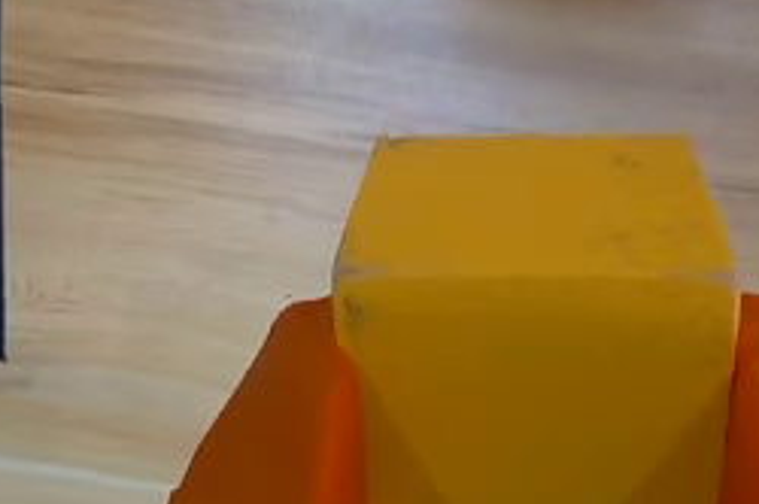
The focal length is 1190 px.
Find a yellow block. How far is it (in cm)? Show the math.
Location: (535, 286)
Edge pixels: (350, 355), (733, 355)
Span in pixels = 733 − 350 = 383 px
True span ≈ 4.0 cm
Depth = focal length × true span ÷ span in pixels = 1190 × 4.0 ÷ 383 = 12.4 cm
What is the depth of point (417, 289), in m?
0.122
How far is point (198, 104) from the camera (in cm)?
25.0
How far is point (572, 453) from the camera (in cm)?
13.0
